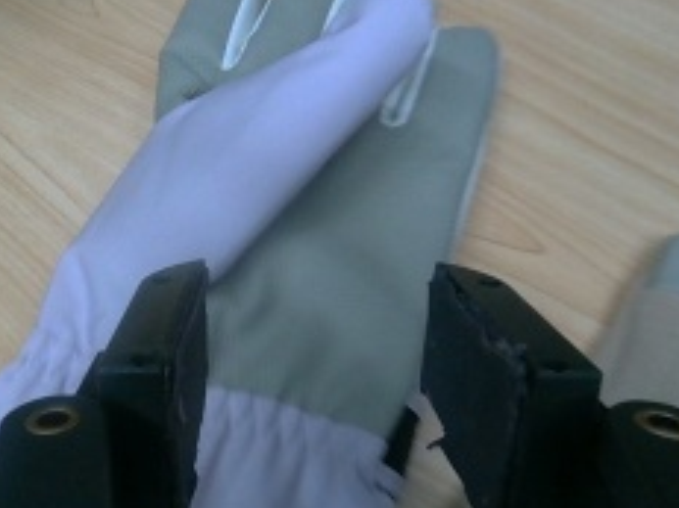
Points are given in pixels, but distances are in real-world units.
The straight-line distance between the spot at pixel (245, 483) and the spot at pixel (124, 218) is 7.7 cm.
The z-distance from the camera to the spot at pixel (436, 186) is 19.3 cm.
The distance of the spot at pixel (315, 394) from the spot at pixel (530, 394) is about 7.7 cm.
A straight line from the spot at pixel (604, 433) to the spot at pixel (218, 42) would be 18.5 cm long.
Comparing the spot at pixel (124, 218) and the spot at pixel (604, 433), the smaller distance from the camera belongs to the spot at pixel (604, 433).
The camera's distance to the spot at pixel (218, 42) comes out to 21.7 cm.
